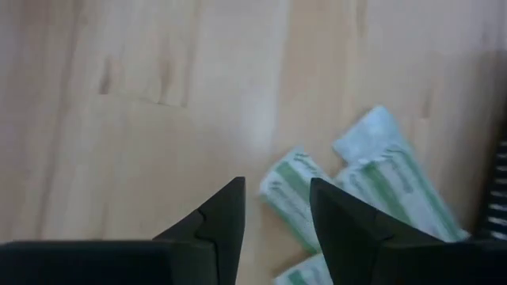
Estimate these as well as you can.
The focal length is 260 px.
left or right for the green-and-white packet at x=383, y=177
Looks like right.

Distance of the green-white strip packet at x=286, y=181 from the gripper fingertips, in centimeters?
3.8 centimeters.

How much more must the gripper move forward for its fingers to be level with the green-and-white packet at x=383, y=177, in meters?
Around 0.044 meters forward.

